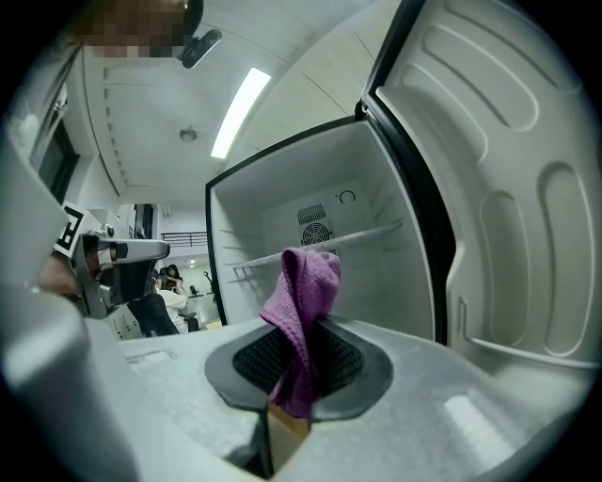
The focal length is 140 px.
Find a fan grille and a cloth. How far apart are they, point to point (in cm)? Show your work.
Fan grille: pixel (314, 234), depth: about 43.1 cm
Cloth: pixel (305, 298), depth: about 9.1 cm
Difference in the image plane: about 6.8 cm
Depth difference = 43.1 - 9.1 = 34.0 cm
Total distance = sqrt(difference in the image plane^2 + depth difference^2) = sqrt(6.8^2 + 34.0^2) = 34.7 cm
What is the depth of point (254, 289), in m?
0.361
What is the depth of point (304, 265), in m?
0.095
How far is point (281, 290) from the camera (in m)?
0.095
